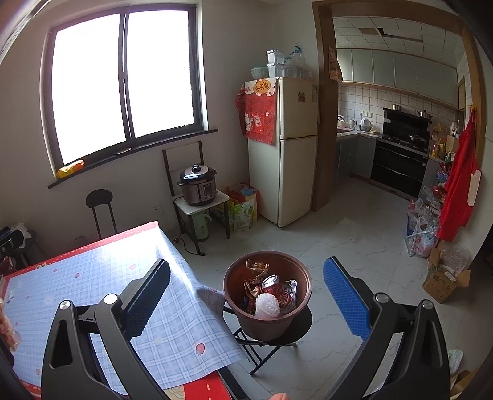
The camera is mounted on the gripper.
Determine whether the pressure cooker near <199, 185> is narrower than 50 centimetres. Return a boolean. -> true
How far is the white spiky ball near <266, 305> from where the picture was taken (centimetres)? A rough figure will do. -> 43 centimetres
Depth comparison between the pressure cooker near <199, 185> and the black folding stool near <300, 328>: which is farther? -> the pressure cooker
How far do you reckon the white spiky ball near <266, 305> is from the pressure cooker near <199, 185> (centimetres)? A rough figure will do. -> 106 centimetres
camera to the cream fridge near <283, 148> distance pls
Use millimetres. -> 1421 millimetres
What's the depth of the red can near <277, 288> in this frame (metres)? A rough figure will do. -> 0.51 metres
